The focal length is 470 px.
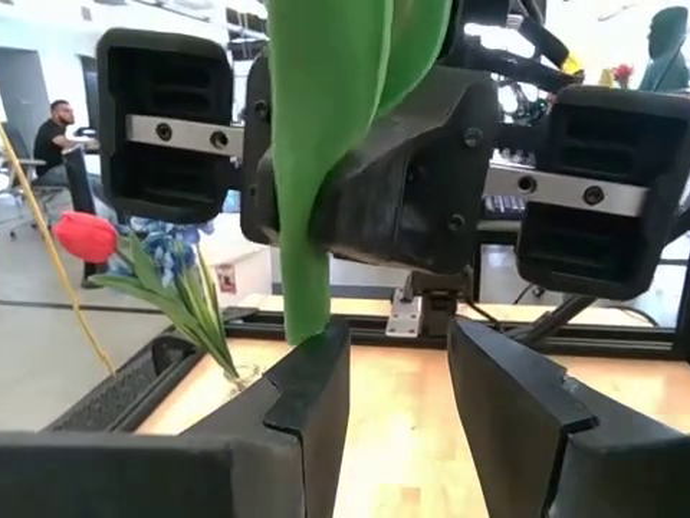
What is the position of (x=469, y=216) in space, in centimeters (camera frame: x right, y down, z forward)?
(3.4, -1.2, 12.7)

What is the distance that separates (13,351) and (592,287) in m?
3.456

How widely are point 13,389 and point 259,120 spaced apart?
2.959m

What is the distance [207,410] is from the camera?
63.3 cm

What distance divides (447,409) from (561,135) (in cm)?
53.7

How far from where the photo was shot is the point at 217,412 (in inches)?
2.52

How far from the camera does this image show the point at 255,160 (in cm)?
13.4

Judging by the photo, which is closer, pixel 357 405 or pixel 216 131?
pixel 216 131

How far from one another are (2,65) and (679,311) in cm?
593.9

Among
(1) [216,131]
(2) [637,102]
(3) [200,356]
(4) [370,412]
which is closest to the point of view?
(2) [637,102]

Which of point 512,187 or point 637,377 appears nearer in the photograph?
point 512,187

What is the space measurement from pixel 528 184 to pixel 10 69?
5.980 m

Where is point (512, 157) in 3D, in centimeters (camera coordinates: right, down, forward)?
(5.0, -3.0, 13.8)

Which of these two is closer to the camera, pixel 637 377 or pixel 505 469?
pixel 505 469

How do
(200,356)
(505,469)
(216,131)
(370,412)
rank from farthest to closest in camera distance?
(200,356)
(370,412)
(216,131)
(505,469)

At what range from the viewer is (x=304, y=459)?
60 mm

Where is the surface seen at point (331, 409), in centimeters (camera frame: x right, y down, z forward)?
(-0.2, 2.5, 7.7)

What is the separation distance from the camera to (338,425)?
8.5cm

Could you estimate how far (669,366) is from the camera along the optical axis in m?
0.674

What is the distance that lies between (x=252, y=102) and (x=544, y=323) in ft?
2.296

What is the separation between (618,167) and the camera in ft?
0.428

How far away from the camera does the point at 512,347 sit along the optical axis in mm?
84

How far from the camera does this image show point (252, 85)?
12.9 centimetres
